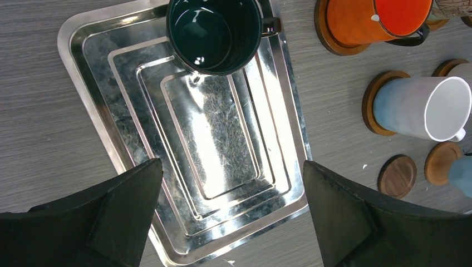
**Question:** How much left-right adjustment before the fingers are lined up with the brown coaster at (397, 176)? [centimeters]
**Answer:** right 30.5

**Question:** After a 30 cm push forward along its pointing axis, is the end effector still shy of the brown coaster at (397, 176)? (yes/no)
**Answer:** no

